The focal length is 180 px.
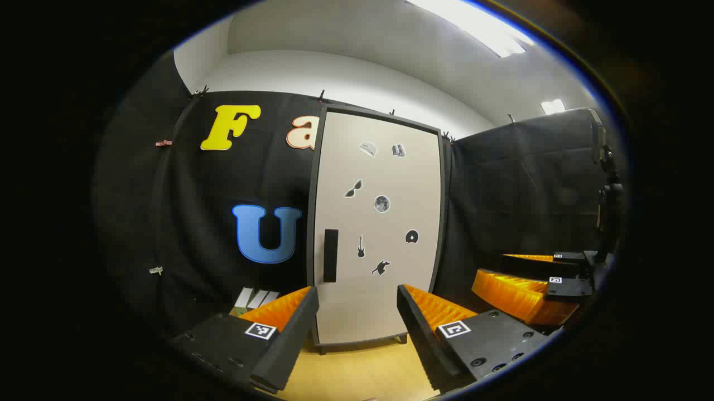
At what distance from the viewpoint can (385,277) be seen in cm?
42.5

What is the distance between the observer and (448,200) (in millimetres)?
1285

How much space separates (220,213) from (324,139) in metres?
0.640

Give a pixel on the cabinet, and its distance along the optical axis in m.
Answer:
[379,223], 0.428 m

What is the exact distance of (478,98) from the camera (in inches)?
59.30

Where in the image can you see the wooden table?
(357, 367)

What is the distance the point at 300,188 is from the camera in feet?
2.653

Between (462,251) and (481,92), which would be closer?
(462,251)

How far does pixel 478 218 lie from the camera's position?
101.7 centimetres

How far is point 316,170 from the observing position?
400mm

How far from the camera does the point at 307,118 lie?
835mm

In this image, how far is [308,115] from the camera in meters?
0.842

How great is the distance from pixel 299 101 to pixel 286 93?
0.347ft

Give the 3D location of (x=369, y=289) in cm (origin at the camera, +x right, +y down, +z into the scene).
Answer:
(3.6, 25.4, 41.3)

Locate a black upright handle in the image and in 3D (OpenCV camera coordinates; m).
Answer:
(330, 255), at (-0.052, 0.121, 0.353)

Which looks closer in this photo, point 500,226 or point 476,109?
point 500,226

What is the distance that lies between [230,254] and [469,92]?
2844 millimetres

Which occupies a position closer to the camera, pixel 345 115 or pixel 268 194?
pixel 345 115

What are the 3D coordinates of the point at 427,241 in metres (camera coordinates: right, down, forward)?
(0.201, 0.122, 0.463)

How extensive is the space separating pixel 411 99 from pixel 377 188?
1.434 meters
